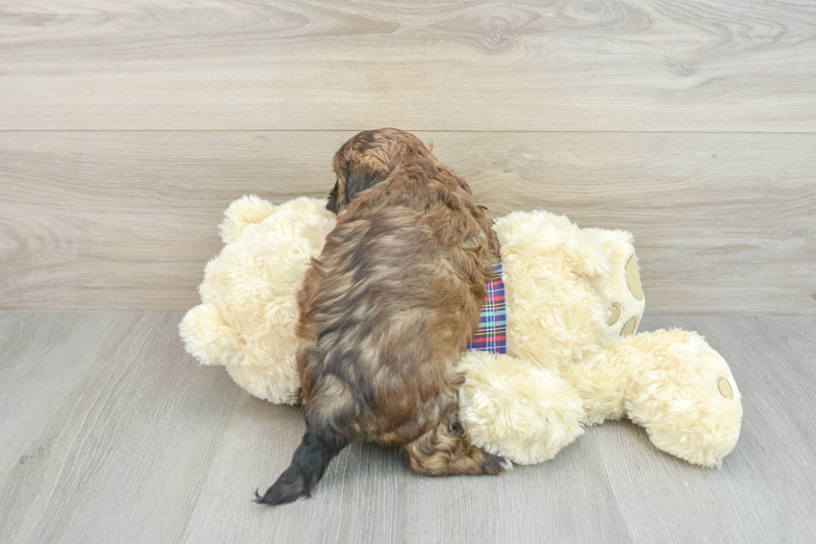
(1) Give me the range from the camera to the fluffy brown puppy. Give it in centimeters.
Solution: Roughly 58.0 cm.
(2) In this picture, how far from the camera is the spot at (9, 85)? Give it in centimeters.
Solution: Roughly 76.3 cm.
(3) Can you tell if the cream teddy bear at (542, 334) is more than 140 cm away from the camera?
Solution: No.
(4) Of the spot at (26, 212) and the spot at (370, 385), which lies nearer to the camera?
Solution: The spot at (370, 385).
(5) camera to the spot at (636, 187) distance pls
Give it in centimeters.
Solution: Roughly 78.0 cm.
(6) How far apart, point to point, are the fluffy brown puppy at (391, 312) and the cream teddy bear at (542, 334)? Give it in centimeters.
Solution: Roughly 14.0 cm.
